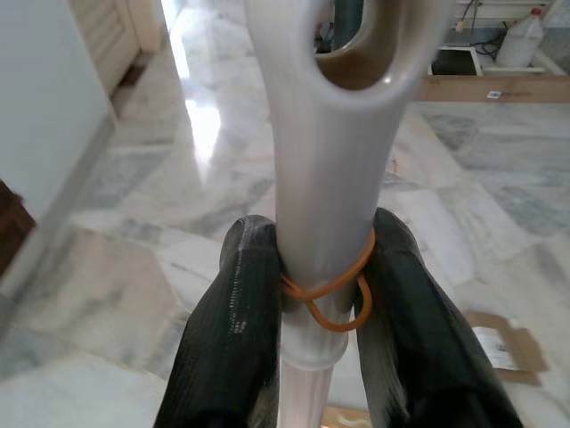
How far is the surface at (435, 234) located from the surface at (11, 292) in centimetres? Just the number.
109.9
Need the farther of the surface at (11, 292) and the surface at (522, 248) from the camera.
surface at (522, 248)
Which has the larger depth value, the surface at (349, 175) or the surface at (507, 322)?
surface at (507, 322)
